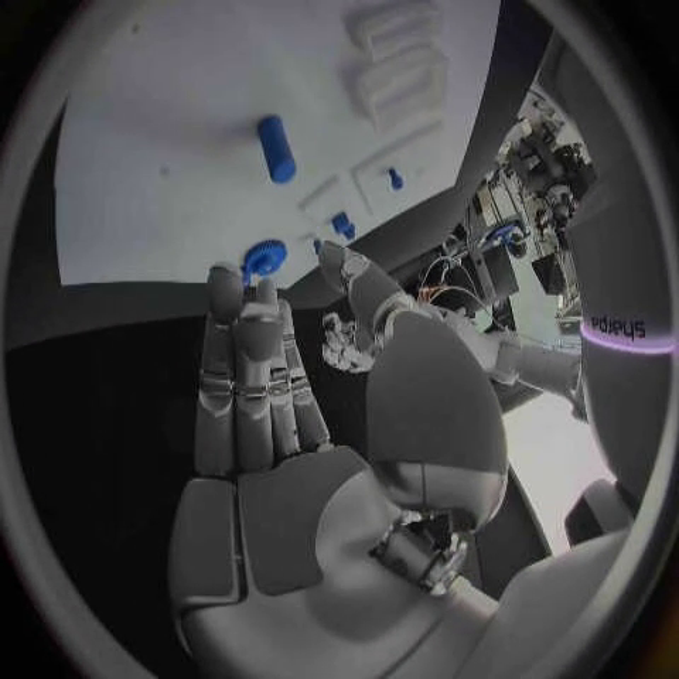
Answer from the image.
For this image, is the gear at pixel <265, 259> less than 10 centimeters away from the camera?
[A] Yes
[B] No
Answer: B
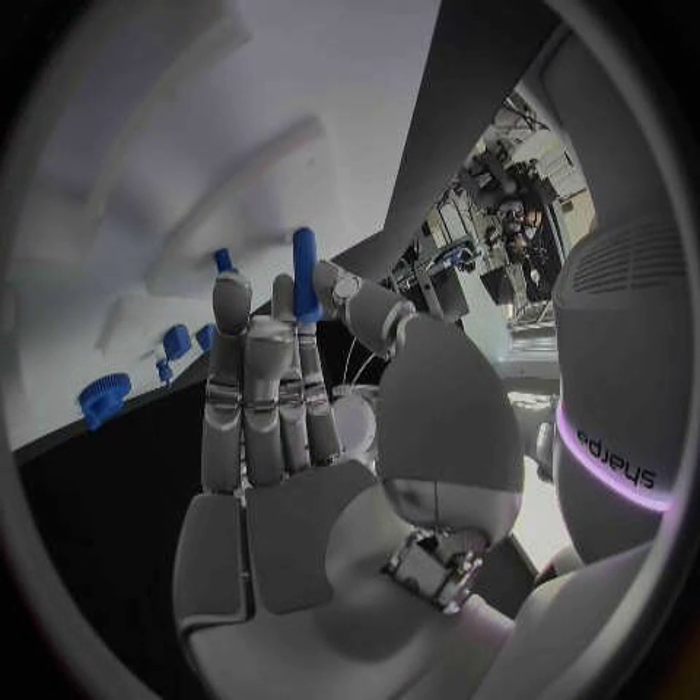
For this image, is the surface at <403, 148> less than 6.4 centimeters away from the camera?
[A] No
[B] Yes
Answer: A
